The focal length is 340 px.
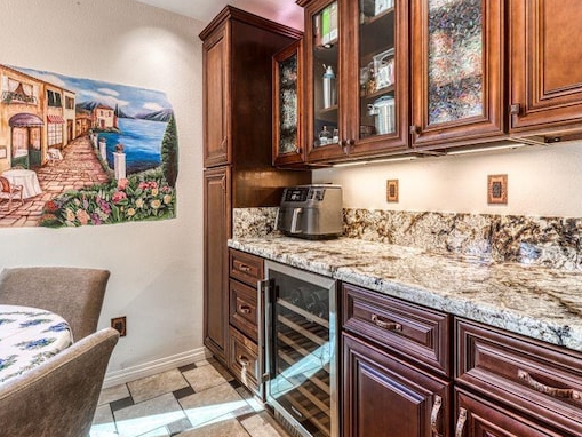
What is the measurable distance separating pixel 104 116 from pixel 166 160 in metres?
0.44

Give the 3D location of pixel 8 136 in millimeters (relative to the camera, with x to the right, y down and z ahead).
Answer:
(-1531, -449, 1974)

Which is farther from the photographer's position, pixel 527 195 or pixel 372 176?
pixel 372 176

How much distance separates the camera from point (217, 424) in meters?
1.87

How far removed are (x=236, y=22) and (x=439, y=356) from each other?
225 centimetres

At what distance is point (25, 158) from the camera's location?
6.63ft

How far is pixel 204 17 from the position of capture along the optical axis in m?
2.51

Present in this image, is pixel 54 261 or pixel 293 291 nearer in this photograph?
pixel 293 291

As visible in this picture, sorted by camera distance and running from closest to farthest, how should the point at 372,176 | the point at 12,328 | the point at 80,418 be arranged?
the point at 80,418 → the point at 12,328 → the point at 372,176

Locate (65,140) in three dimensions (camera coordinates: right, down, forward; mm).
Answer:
(-1328, -468, 2119)

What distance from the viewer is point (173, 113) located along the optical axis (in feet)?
8.04

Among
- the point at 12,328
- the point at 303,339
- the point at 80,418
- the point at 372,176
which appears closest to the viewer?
the point at 80,418

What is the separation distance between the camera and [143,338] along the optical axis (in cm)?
241

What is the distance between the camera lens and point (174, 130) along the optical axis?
246 cm

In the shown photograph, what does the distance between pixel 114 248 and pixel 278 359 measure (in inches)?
51.1

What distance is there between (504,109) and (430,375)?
36.1 inches

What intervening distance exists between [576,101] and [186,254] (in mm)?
2375

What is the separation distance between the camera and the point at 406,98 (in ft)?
4.62

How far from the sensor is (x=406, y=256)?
1.54m

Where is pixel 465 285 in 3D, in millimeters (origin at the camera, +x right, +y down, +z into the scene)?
(557, 212, 1027)

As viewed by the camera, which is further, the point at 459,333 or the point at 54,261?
the point at 54,261

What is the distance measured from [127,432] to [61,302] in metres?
0.81

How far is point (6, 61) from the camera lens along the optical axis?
1.98 m
